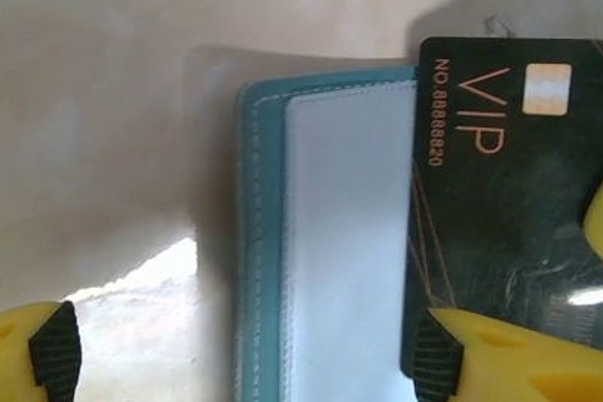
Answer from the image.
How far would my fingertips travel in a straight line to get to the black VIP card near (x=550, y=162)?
About 7.9 centimetres.

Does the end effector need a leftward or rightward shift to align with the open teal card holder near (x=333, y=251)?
Right.

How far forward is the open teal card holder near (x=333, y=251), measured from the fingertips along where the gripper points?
About 3.5 centimetres.

